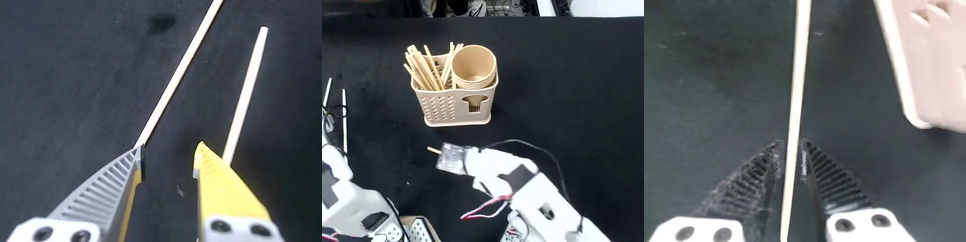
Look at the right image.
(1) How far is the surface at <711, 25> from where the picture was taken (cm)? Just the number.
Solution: 14.5
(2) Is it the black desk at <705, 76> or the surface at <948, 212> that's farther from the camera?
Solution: surface at <948, 212>
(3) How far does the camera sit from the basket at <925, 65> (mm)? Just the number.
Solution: 157
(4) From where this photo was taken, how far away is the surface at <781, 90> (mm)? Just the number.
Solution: 161
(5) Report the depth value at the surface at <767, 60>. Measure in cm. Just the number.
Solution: 15.7
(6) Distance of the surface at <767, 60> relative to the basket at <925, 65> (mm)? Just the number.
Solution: 109
